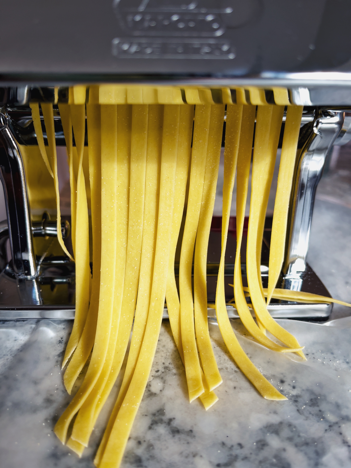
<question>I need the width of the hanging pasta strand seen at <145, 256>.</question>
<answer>0.5 cm</answer>
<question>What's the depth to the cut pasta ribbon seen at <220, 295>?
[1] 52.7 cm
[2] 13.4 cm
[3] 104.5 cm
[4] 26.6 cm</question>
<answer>4</answer>
